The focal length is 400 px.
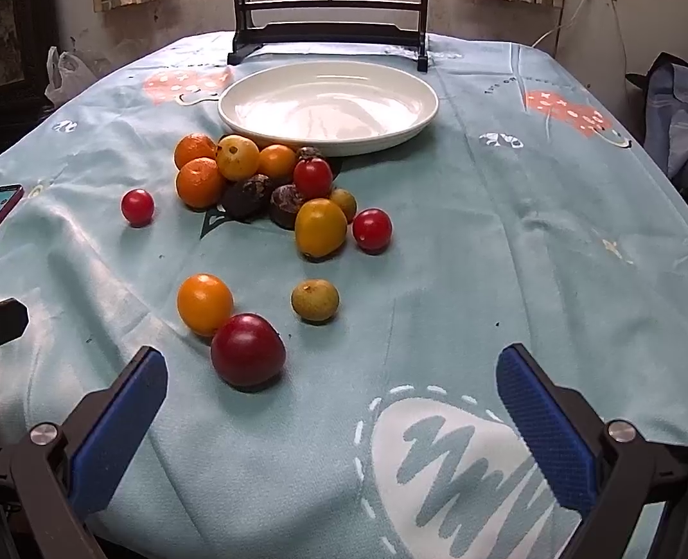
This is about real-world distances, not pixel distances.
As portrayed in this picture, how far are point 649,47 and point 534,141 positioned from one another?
123.9 cm

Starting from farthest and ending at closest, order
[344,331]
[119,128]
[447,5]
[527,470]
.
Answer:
[447,5]
[119,128]
[344,331]
[527,470]

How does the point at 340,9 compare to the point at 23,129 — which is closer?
the point at 340,9

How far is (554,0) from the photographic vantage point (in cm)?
82.8

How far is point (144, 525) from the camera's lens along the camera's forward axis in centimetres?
13.2

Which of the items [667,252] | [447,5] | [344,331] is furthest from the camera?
[447,5]

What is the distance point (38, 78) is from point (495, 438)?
186.9 cm

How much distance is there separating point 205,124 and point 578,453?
481mm

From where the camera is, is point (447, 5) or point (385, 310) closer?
point (385, 310)

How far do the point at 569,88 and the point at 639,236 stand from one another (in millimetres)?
396

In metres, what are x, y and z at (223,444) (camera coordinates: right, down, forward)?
(-0.056, 0.079, 0.169)

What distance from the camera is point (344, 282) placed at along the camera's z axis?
0.870 feet

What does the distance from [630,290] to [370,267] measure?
20.4 cm

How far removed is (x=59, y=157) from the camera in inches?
15.66

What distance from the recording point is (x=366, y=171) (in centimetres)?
36.2

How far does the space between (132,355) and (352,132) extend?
0.325 metres

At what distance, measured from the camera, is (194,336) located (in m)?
0.230

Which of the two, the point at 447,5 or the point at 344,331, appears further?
the point at 447,5

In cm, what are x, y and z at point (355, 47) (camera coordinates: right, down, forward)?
(2.5, -44.8, 67.4)

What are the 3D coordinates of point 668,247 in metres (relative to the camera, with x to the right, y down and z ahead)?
(0.306, -0.019, 0.278)

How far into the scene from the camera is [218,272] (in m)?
0.269

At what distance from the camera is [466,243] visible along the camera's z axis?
288mm

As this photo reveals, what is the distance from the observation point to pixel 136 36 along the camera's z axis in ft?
3.945
